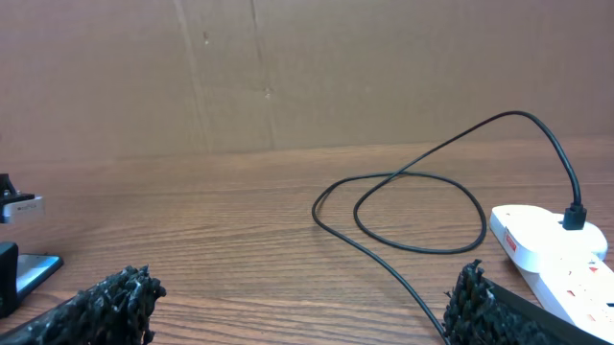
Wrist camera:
Which half of the picture would contain the white adapter located at x=557, y=255, left or right, after a flip that keeps the left and right edges where they are?
Right.
With a barrier placed midway between the phone located at x=36, y=266 and the white adapter located at x=557, y=255, which side of it in the image, left or right, would the arm reach to grab the phone located at x=36, y=266?
Left.
If the gripper and the phone located at x=36, y=266 were listed in the camera's left-to-right order, would the phone located at x=36, y=266 come last?
No.
